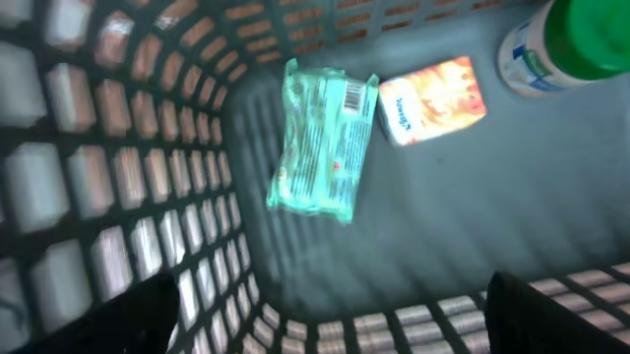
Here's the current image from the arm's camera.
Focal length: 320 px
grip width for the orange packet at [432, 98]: 5.6 cm
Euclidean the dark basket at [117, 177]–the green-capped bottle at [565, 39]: 27.2 cm
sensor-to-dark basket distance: 15.0 cm
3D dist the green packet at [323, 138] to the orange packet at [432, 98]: 9.3 cm
